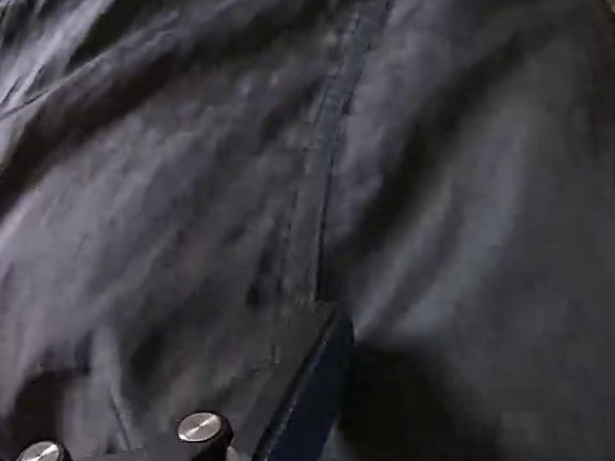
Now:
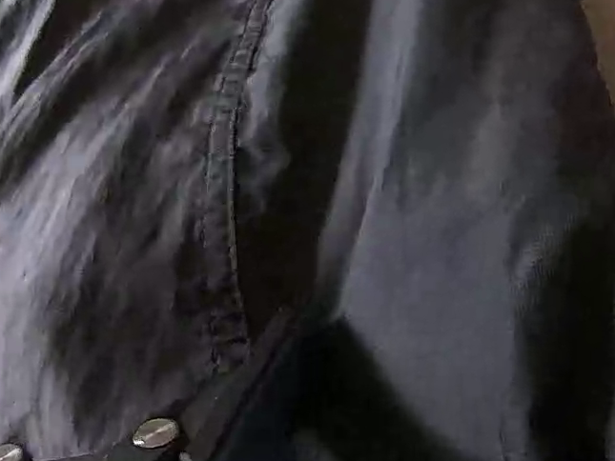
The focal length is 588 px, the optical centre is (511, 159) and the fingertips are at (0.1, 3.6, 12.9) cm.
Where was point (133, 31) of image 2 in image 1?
[218, 39]
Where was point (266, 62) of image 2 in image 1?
[362, 108]
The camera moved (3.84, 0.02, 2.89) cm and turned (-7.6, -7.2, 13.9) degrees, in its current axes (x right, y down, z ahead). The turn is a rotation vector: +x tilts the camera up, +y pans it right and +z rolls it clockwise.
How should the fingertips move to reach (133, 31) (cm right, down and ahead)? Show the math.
Match in image 1: (218, 39)
Lens distortion: too large to triangulate
Estimated depth ≈ 16.8 cm
Right of the camera ≈ -13.0 cm
Down from the camera ≈ -4.4 cm
From the fingertips = (right, down, depth) − fingertips = (-13.0, -4.4, 16.8) − (0.1, 3.6, 12.9) = (-13.1, -8.0, 3.9) cm
Would the fingertips close on that exact spot? no
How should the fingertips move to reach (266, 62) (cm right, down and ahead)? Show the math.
Match in image 1: (362, 108)
Lens distortion: too large to triangulate
Estimated depth ≈ 14.5 cm
Right of the camera ≈ -6.5 cm
Down from the camera ≈ -2.6 cm
From the fingertips = (right, down, depth) − fingertips = (-6.5, -2.6, 14.5) − (0.1, 3.6, 12.9) = (-6.6, -6.2, 1.6) cm
Would the fingertips close on that exact spot? no
